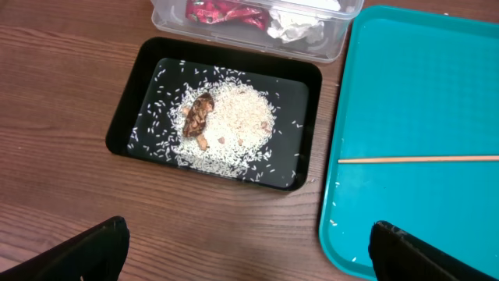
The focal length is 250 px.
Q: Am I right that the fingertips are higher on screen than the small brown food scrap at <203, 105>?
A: Nope
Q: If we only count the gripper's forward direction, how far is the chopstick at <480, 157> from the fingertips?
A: 0.235 m
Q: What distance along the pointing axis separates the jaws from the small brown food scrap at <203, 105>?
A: 0.281 m
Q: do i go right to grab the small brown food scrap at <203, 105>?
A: Nope
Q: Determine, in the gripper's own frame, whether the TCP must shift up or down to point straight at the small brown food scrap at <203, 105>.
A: Down
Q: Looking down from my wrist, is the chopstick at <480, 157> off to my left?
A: Nope
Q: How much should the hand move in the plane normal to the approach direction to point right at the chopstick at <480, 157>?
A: 0.322 m right and 0.102 m down
